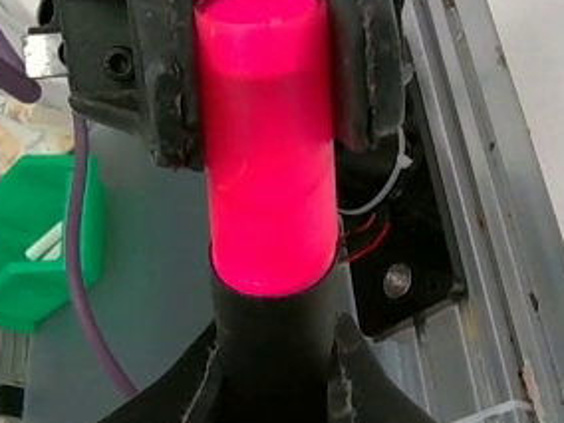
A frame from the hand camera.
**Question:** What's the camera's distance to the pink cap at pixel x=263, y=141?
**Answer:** 88 mm, roughly.

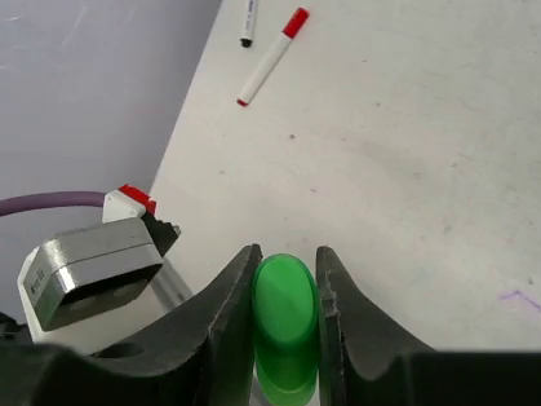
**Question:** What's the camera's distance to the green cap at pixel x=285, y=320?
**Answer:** 128 mm, roughly.

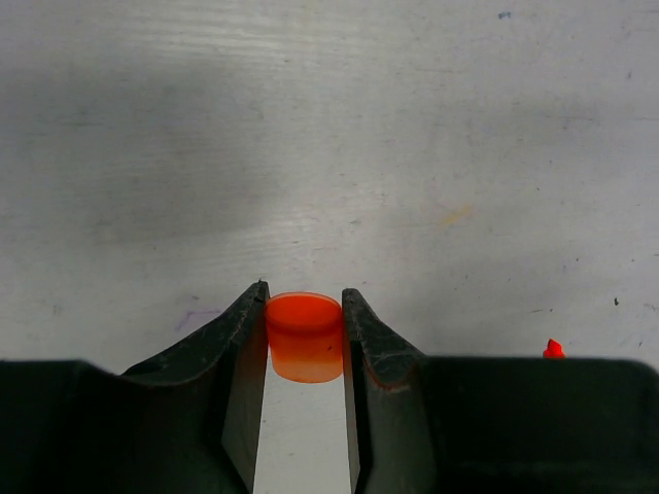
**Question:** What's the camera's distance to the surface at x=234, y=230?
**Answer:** 209 mm, roughly.

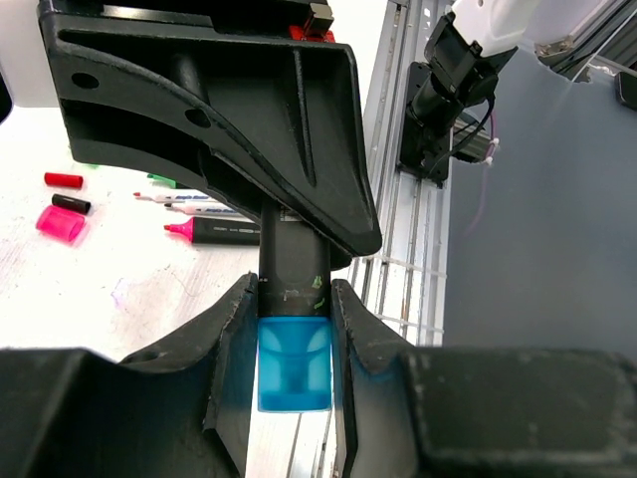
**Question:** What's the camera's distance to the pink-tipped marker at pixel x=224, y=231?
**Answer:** 384 mm, roughly.

